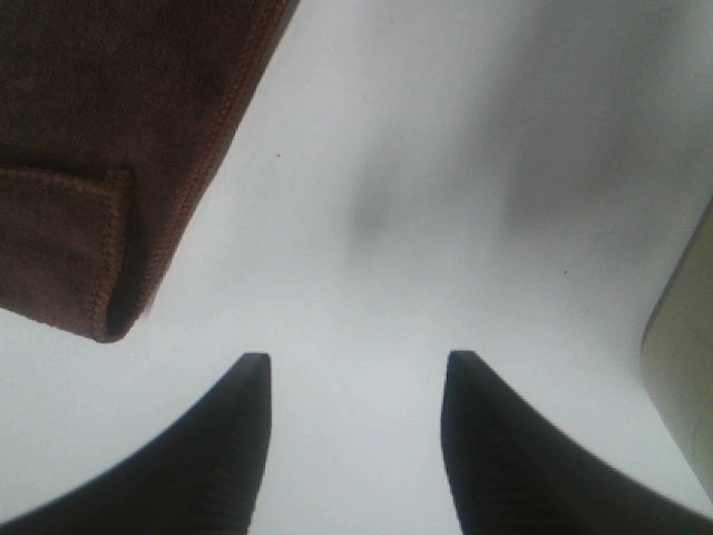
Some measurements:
which way to nudge the arm for the dark brown towel seen at <125, 94>, left or right
Answer:
Left.
Along the approach vector, what's the offset from the TCP to the dark brown towel seen at <125, 94>, in m?
Answer:
0.057m in the pointing direction.
Based on the hand-eye camera, up or down to aim at the dark brown towel seen at <125, 94>?
Answer:
Up in the wrist-cam view.
